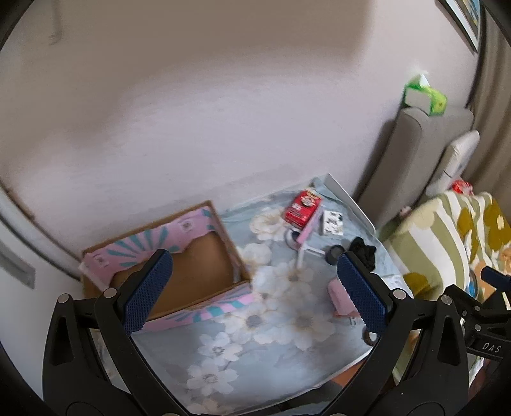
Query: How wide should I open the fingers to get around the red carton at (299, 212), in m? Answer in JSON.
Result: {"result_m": 0.05}
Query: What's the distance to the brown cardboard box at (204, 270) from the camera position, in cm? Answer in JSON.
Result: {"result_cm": 37}
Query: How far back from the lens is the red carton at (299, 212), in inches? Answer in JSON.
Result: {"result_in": 17}
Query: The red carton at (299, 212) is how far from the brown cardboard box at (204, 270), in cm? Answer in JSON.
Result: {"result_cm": 24}
